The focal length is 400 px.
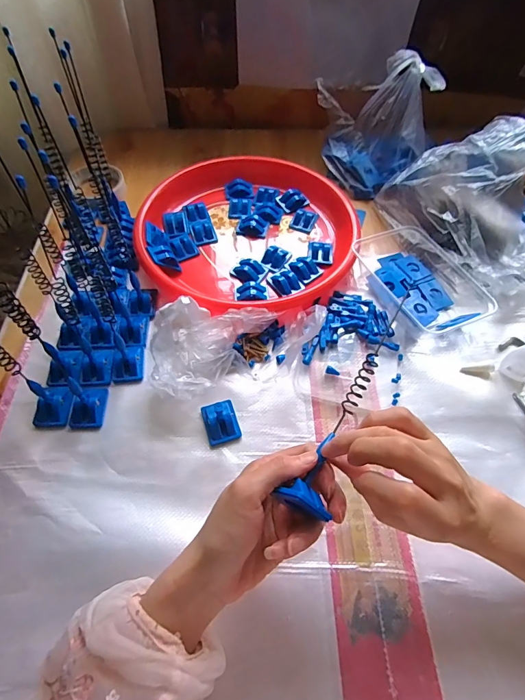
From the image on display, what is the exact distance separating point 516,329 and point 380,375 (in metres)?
0.21

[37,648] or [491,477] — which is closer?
[37,648]

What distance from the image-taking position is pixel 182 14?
626mm

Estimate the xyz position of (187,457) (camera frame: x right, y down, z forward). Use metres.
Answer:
(-0.076, 0.109, 0.398)

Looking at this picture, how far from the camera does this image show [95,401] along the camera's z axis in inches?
16.27

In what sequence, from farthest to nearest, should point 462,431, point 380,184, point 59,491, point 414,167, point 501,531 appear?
point 380,184 → point 414,167 → point 462,431 → point 59,491 → point 501,531

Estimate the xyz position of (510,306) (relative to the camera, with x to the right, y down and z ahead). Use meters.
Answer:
(0.317, -0.055, 0.506)

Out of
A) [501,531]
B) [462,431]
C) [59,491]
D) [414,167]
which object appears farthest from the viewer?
[414,167]

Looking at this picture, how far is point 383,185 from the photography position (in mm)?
605

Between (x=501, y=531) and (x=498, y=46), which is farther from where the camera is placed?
(x=498, y=46)

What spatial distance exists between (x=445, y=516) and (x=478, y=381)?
271 millimetres

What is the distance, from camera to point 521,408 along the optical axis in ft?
1.41

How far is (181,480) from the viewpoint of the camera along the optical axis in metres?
0.39

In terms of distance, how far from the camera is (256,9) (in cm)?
62.4

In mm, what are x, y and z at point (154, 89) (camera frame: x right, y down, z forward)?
(-189, -457, 697)

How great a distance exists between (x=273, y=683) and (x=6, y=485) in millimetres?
292

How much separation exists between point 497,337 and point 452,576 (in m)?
0.29

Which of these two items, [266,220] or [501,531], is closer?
[501,531]

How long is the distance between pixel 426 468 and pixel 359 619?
0.587 ft

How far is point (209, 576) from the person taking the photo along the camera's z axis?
26.4 cm

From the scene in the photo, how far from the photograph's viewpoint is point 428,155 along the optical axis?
21.45 inches

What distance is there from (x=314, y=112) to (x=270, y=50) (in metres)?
0.12

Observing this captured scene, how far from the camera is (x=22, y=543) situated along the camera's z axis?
1.135 feet
